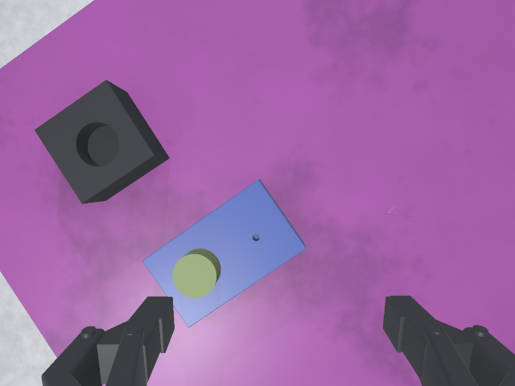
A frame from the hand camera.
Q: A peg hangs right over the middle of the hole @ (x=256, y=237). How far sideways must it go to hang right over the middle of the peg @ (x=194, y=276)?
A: 4.7cm
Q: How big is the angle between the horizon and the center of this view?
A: 86 deg
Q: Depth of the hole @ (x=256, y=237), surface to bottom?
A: 1.0cm
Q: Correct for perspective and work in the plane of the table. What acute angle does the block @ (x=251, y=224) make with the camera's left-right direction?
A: 35 deg
